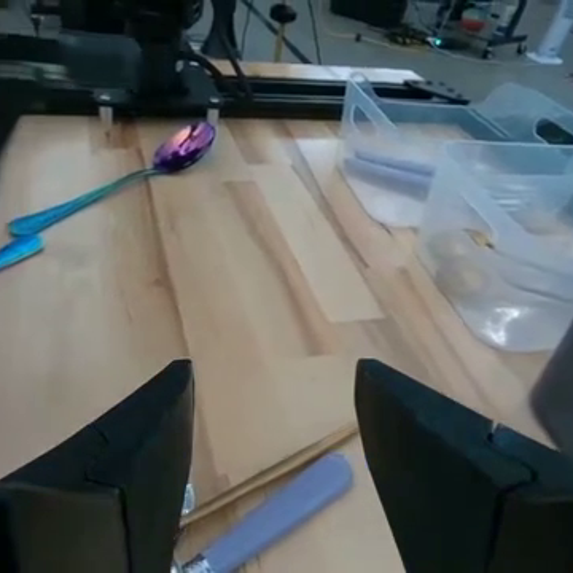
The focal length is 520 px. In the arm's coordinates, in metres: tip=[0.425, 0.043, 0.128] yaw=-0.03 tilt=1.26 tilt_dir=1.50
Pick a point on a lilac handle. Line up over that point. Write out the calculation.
Lilac handle: pixel (323, 483)
Spot straight below the gripper: below the picture
Error right in the picture ≈ 0.047 m
Error up in the picture ≈ 0.058 m
Picture right, in the arm's axes = (cos(yaw), sin(yaw)) = (cos(-0.03), sin(-0.03)) = (1.000, -0.030)
Picture up, in the arm's axes = (-sin(yaw), cos(yaw)) = (0.030, 1.000)
Move = error right × picture right + error up × picture up = 0.047 × (1.000, -0.030) + 0.058 × (0.030, 1.000) = (0.049, 0.057) m
Goal = tip + move = (0.425, 0.043) + (0.049, 0.057) = (0.474, 0.100) m
Length of the move = √(0.049² + 0.057²) = 0.075 m
Lined up to begin with (within 0.02 m)? 0.075 ≥ 0.02, so no
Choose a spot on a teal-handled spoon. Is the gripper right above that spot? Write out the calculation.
Teal-handled spoon: pixel (182, 150)
Spot straight below the gripper: below the picture
Error right in the picture ≈ -0.043 m
Error up in the picture ≈ 0.342 m
Picture right, in the arm's axes = (cos(yaw), sin(yaw)) = (cos(-0.03), sin(-0.03)) = (1.000, -0.030)
Picture up, in the arm's axes = (-sin(yaw), cos(yaw)) = (0.030, 1.000)
Move = error right × picture right + error up × picture up = -0.043 × (1.000, -0.030) + 0.342 × (0.030, 1.000) = (-0.033, 0.343) m
Goal = tip + move = (0.425, 0.043) + (-0.033, 0.343) = (0.392, 0.386) m
Length of the move = √((-0.033)² + 0.343²) = 0.345 m
Lined up (within 0.02 m)? 0.345 ≥ 0.02, so no
